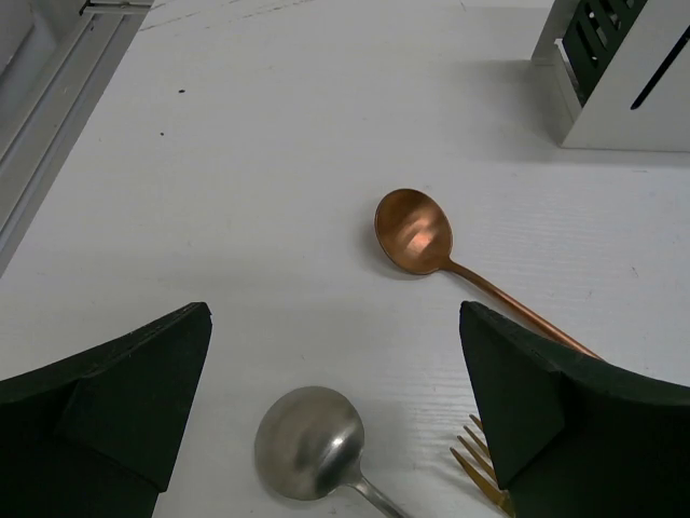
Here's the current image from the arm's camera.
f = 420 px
Prompt: Pretend the robot grabs the round-bowled copper spoon near column 413, row 227 and brings it to the silver spoon near column 309, row 436. Does the gripper carry it left or right in the frame?
a: right
b: left
Response: b

Prompt: In the image, is the round-bowled copper spoon near column 413, row 227 up or down from the silver spoon near column 309, row 436?
a: down
b: up
Response: b

